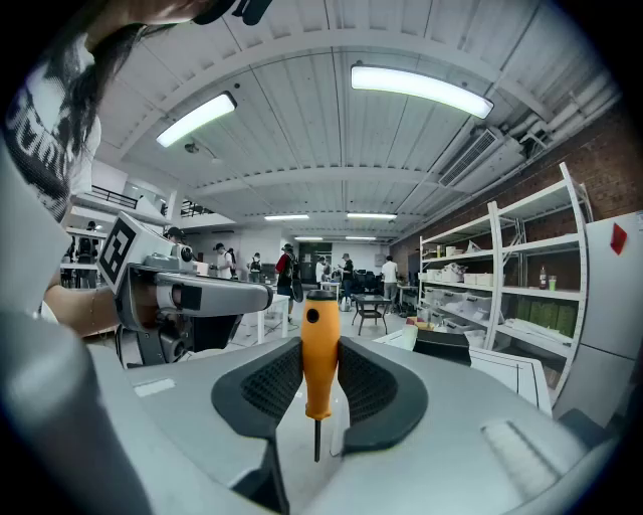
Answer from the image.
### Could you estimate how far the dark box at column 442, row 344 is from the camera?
20.7 in.

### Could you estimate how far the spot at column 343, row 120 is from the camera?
57.1 in.

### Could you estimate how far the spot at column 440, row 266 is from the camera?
116.5 in.

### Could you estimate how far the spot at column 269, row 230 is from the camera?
202.7 in.

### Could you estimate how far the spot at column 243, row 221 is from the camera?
190.3 in.

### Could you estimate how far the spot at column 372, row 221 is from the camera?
196.0 in.

